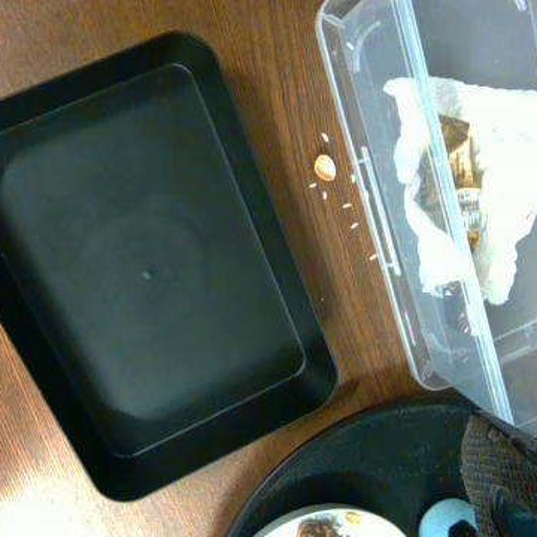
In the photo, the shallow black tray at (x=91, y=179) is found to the left of the gripper.
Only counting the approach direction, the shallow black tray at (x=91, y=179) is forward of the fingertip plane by 251 millimetres.
